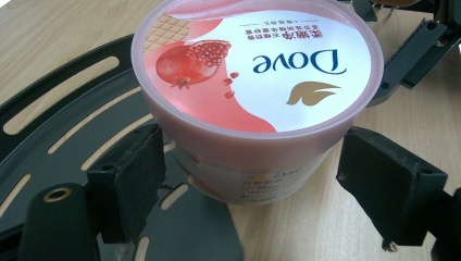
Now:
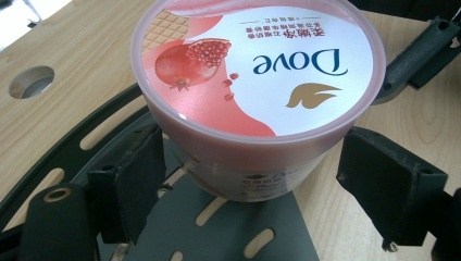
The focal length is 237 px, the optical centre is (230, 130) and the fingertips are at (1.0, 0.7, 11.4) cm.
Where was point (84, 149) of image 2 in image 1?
[10, 134]
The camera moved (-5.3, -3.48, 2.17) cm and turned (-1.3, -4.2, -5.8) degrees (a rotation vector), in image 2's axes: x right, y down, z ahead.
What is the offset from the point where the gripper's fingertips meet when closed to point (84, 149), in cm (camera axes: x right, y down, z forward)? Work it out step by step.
Match in image 1: (10, 134)
Lens distortion: small
Without the rotation = (10, 134) rotated by (1.3, 4.2, 5.8) degrees = (41, 108)
Shift in x = 41 − 84 = -43 px
Pixels from centre = 41 − 230 = -189 px
Depth = (focal length × move right − pixels from centre × move ahead) ÷ shift = (237 × (-5.3) − (-189) × 2.17) ÷ (-43) = (-1256.1 − (-410.13)) ÷ (-43) = -845.97 ÷ (-43) = 19.7 cm
Right of the camera ≈ -12.3 cm
Down from the camera ≈ 1.6 cm
From the fingertips = (right, down, depth) − fingertips = (-12.3, 1.6, 19.7) − (1.0, 0.7, 11.4) = (-13.3, 0.9, 8.3) cm
Between the fingers? no
